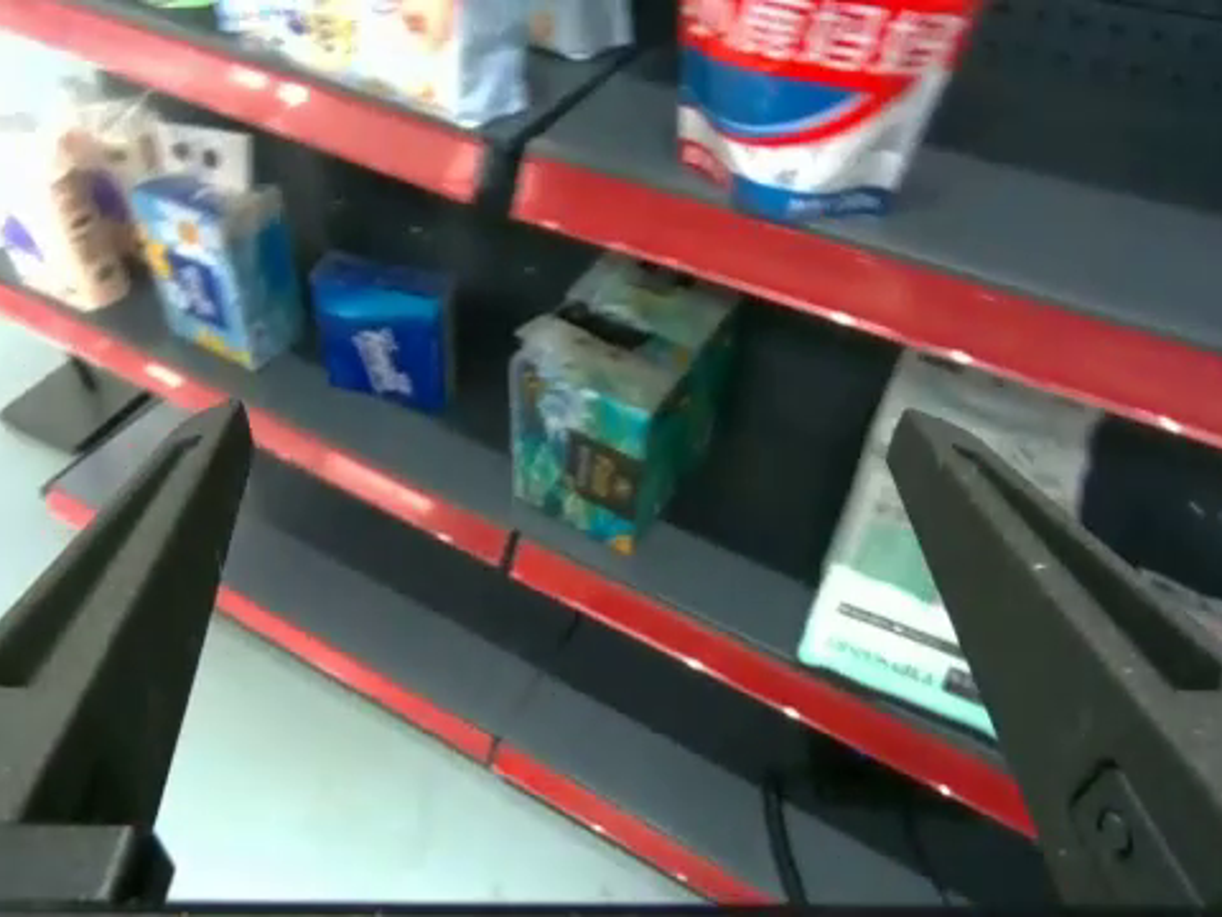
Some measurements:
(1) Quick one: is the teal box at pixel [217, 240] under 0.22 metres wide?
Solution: yes
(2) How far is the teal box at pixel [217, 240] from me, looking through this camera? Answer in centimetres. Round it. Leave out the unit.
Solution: 81
